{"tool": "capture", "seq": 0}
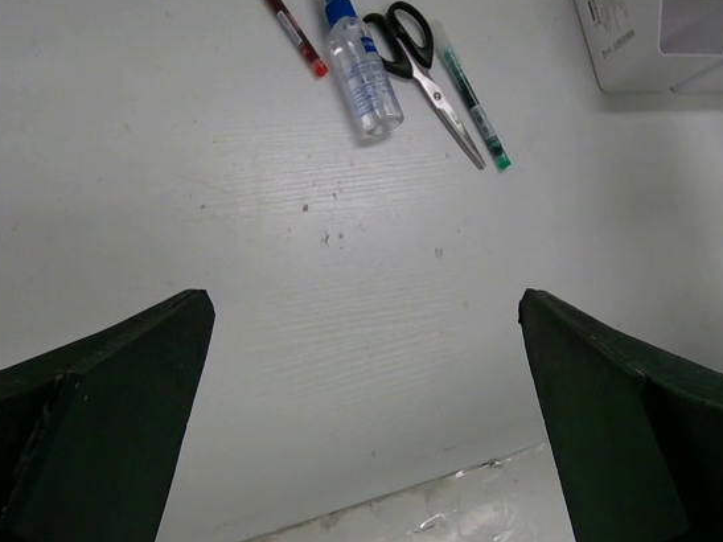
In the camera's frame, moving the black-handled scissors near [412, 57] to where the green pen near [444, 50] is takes 28 mm to the right, 10 mm up and 13 mm forward.
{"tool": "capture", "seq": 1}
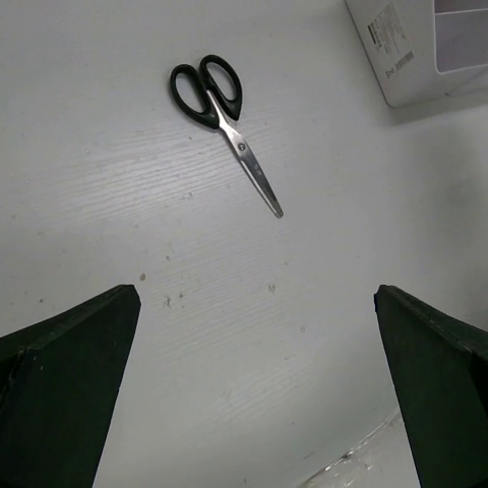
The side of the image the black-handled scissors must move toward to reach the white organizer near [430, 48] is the right.
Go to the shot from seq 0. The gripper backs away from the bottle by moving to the right.
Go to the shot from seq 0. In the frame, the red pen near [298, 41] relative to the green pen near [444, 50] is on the left.
